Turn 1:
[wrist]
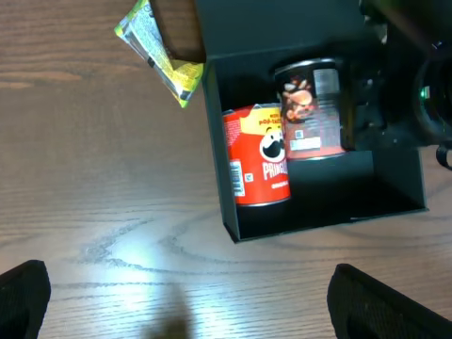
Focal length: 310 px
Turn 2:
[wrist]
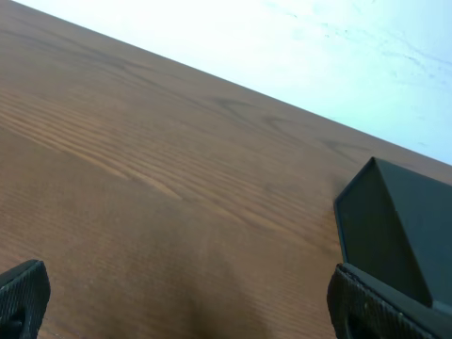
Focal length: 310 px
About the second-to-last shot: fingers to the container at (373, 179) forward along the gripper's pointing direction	266 mm.
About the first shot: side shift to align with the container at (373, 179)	233 mm to the right.
